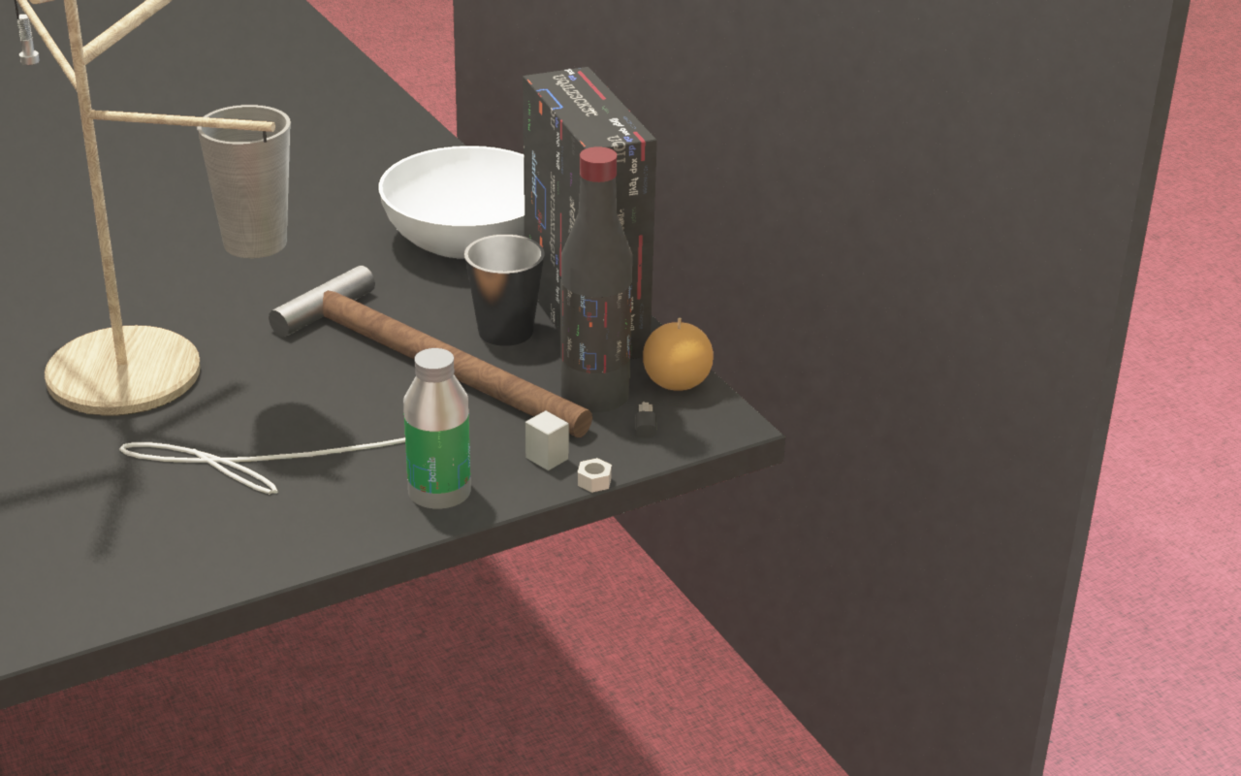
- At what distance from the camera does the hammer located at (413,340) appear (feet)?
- 5.6 feet
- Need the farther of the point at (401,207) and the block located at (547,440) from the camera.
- the point at (401,207)
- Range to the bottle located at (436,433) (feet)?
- 4.9 feet
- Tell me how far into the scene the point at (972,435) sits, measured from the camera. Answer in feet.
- 6.5 feet
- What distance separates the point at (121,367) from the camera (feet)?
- 5.5 feet
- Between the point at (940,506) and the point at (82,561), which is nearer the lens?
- the point at (82,561)
